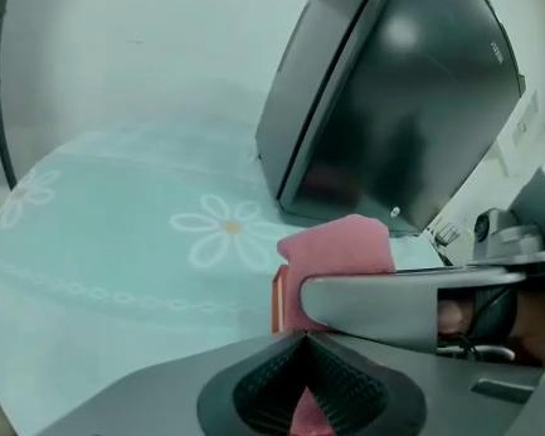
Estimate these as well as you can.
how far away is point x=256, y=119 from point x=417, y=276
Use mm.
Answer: That's roughly 764 mm.
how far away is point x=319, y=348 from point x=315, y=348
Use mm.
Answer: That's roughly 4 mm.
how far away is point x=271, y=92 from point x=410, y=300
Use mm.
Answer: That's roughly 536 mm.
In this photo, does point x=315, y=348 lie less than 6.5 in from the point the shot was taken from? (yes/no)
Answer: yes
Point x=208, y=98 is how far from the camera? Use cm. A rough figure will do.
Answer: Roughly 63 cm from the viewpoint.
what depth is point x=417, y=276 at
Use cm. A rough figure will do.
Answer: Close to 6 cm.
